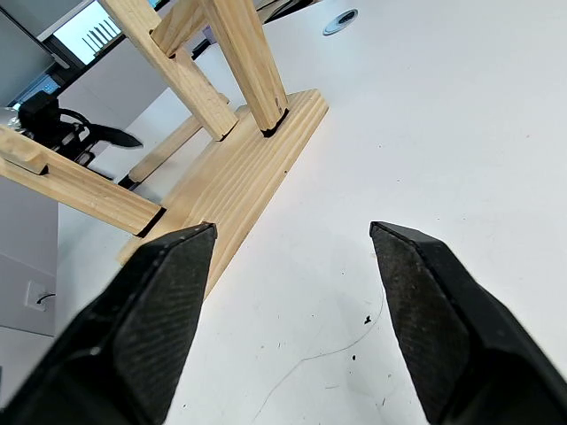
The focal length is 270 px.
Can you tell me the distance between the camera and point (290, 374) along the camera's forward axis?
0.479 feet

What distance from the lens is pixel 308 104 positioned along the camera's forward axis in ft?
0.89

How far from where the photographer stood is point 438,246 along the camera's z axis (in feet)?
0.23

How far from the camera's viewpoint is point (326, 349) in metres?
0.14

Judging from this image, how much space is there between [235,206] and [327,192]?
0.264ft

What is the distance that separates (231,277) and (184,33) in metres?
0.22

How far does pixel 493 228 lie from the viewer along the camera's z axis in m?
0.14

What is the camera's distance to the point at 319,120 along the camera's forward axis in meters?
0.28

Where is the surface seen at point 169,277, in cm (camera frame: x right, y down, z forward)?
(-3.0, 1.4, 6.8)

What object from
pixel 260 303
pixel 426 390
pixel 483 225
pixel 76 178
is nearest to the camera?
pixel 426 390

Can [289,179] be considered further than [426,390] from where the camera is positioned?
Yes

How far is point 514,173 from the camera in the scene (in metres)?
0.15

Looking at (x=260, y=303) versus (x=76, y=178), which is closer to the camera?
(x=260, y=303)

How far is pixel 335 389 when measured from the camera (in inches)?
5.13

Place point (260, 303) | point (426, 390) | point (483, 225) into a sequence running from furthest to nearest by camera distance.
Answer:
1. point (260, 303)
2. point (483, 225)
3. point (426, 390)

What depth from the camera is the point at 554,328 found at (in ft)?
0.34

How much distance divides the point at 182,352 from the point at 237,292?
0.13 metres

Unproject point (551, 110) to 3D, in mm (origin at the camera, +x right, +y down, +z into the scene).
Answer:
(154, -65, 155)

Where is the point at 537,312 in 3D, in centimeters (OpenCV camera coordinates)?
(10.1, 3.8, 10.9)

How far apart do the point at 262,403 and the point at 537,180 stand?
185mm

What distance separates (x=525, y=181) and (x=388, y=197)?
0.228 ft

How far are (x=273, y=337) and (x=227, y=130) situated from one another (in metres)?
0.26
